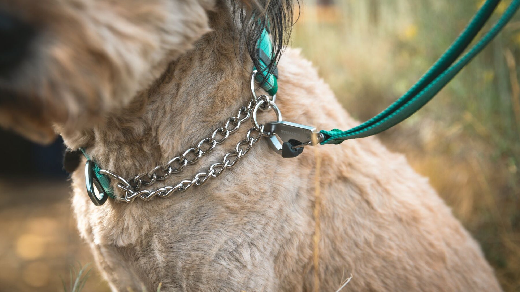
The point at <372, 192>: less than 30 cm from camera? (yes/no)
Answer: No.
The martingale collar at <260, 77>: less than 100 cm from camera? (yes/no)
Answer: Yes.
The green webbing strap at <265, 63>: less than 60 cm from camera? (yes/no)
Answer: Yes.
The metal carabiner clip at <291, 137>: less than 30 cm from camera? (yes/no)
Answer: No.
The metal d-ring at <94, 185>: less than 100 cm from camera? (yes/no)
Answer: Yes.
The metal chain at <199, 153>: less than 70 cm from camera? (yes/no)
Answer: Yes.
